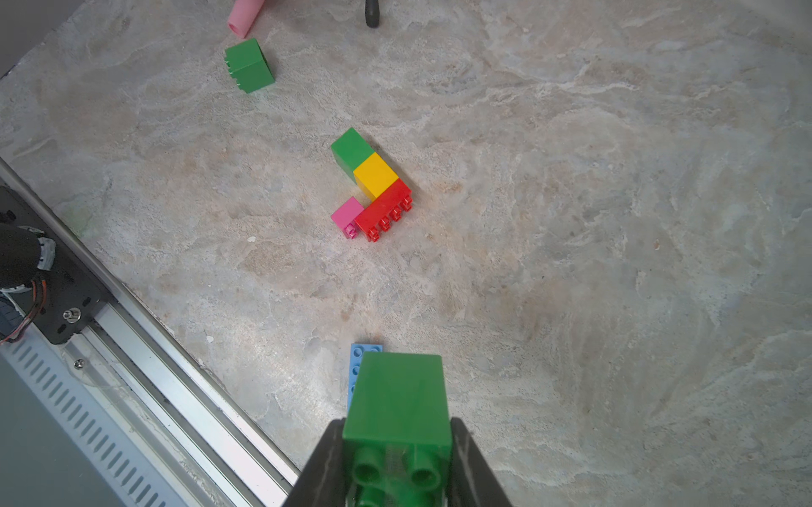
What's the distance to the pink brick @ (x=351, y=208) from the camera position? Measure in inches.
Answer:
Maybe 11.7 in.
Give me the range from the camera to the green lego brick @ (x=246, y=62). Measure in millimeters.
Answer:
It's roughly 342 mm from the lens.
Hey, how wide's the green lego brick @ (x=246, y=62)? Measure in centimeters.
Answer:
Maybe 4.5 cm.
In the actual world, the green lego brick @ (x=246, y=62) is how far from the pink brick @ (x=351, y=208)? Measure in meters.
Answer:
The distance is about 0.222 m.
